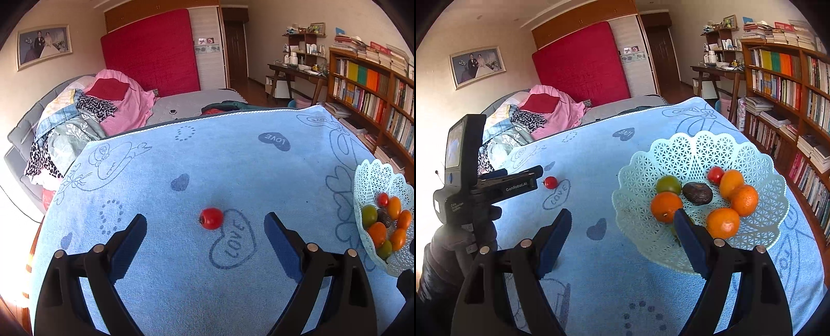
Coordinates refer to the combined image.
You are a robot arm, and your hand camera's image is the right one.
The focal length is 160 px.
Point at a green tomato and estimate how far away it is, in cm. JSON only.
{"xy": [669, 183], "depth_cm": 20.2}
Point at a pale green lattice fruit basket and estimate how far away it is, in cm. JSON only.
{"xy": [700, 152], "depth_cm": 23.8}
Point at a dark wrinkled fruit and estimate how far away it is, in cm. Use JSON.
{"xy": [697, 193], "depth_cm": 18.0}
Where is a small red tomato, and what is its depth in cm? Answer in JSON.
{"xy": [715, 174], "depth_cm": 20.2}
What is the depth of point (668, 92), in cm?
359.5
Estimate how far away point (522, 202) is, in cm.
30.8
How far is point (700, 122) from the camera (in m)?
0.358
